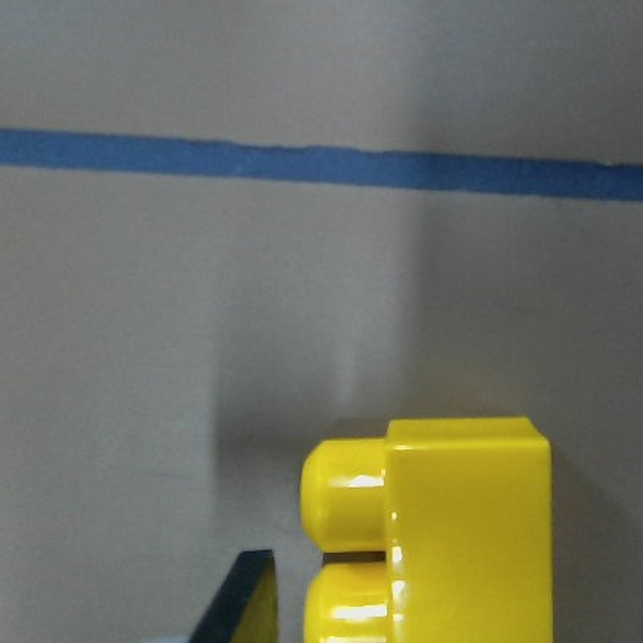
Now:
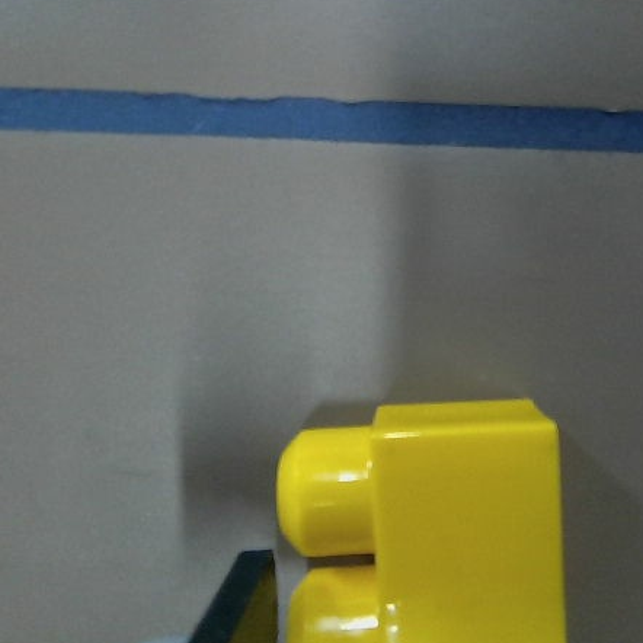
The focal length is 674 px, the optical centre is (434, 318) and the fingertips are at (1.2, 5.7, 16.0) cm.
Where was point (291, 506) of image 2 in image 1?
[313, 507]
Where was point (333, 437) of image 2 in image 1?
[352, 447]
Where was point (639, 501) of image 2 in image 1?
[623, 511]
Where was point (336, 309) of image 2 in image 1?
[357, 332]
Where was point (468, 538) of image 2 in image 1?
[468, 540]
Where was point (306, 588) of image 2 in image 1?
[322, 580]
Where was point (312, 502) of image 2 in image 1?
[331, 504]
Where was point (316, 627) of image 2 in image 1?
[330, 614]
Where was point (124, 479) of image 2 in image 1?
[161, 479]
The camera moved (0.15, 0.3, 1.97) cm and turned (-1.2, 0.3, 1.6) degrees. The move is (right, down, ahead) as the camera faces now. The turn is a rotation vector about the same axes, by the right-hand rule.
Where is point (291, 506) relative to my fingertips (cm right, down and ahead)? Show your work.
Match in image 1: (313, 507)
Lens distortion: small
Without the rotation = (313, 507) rotated by (1.2, -0.3, -1.6) degrees = (315, 495)
Shift in x = 315 − 291 = 24 px
Pixels from centre = 315 − 434 = -119 px
Depth = (focal length × move right − pixels from centre × move ahead) ÷ shift = (674 × 0.15 − (-119) × 1.97) ÷ 24 = (101.1 − (-234.43)) ÷ 24 = 335.53 ÷ 24 = 14.0 cm
Right of the camera = (x − centre x) × depth ÷ focal length = (291 − 434) × 14.0 ÷ 674 = -3.0 cm
Down from the camera = (y − centre y) × depth ÷ focal length = (506 − 318) × 14.0 ÷ 674 = 3.9 cm
From the fingertips = (right, down, depth) − fingertips = (-3.0, 3.9, 14.0) − (1.2, 5.7, 16.0) = (-4.2, -1.8, -2.0) cm
Between the fingers? no
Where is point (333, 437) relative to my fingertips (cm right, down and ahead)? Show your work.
Match in image 1: (352, 447)
Lens distortion: small
Without the rotation = (352, 447) rotated by (1.2, -0.3, -1.6) degrees = (352, 435)
Shift in x = 352 − 333 = 19 px
Pixels from centre = 352 − 434 = -82 px
Depth = (focal length × move right − pixels from centre × move ahead) ÷ shift = (674 × 0.15 − (-82) × 1.97) ÷ 19 = (101.1 − (-161.54)) ÷ 19 = 262.64 ÷ 19 = 13.8 cm
Right of the camera = (x − centre x) × depth ÷ focal length = (333 − 434) × 13.8 ÷ 674 = -2.1 cm
Down from the camera = (y − centre y) × depth ÷ focal length = (437 − 318) × 13.8 ÷ 674 = 2.4 cm
From the fingertips = (right, down, depth) − fingertips = (-2.1, 2.4, 13.8) − (1.2, 5.7, 16.0) = (-3.3, -3.3, -2.2) cm
Between the fingers? no
